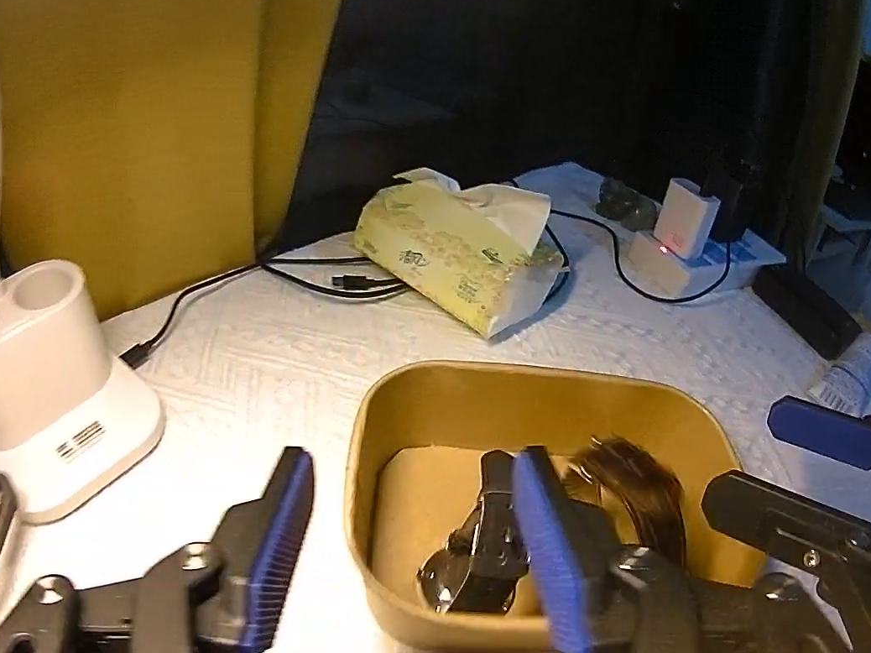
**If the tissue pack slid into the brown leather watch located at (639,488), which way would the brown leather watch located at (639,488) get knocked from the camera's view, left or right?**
right

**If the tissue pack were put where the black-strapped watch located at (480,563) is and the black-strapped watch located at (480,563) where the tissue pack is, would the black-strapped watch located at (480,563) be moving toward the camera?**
no

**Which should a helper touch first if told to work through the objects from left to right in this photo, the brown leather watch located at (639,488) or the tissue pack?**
the tissue pack

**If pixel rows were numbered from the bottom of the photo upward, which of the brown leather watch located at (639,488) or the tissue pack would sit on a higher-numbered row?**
the tissue pack

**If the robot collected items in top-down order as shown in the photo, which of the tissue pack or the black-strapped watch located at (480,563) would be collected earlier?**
the tissue pack

